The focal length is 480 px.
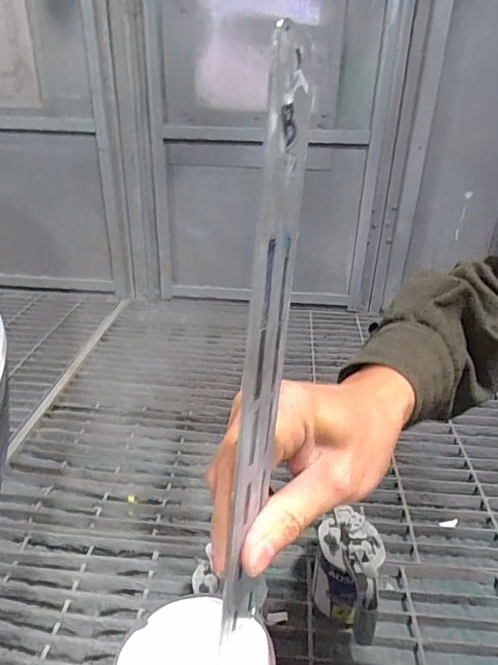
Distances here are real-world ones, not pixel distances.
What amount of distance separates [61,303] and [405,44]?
145.3cm

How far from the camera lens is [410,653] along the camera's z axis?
79.8 cm

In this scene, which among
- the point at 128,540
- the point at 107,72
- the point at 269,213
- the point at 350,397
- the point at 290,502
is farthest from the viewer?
the point at 107,72

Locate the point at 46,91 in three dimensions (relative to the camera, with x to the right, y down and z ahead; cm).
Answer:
(-68.2, -81.3, 161.2)

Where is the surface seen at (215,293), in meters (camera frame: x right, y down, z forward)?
(-0.125, -0.147, 1.806)

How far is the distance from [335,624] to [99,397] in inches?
32.93

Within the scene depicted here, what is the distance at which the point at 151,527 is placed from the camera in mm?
998

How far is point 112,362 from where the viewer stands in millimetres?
1491

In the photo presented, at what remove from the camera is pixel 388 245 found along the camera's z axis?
1.706 meters

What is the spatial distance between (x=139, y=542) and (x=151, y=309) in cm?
100.5

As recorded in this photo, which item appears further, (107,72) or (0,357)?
(107,72)

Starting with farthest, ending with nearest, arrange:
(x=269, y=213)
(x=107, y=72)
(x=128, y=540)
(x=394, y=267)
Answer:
1. (x=394, y=267)
2. (x=107, y=72)
3. (x=128, y=540)
4. (x=269, y=213)

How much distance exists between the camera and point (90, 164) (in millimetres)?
1657

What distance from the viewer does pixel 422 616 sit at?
2.805 feet

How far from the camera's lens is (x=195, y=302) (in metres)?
1.822

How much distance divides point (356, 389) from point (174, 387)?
1.173 metres

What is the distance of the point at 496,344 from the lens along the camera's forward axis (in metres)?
0.327

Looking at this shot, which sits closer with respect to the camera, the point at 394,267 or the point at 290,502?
the point at 290,502

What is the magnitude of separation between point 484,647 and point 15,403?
4.012 feet

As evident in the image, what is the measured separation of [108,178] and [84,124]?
187mm

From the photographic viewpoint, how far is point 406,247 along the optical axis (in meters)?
1.734

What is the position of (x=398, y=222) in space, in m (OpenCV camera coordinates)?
(0.520, -0.381, 1.660)

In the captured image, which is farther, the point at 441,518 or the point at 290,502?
the point at 441,518
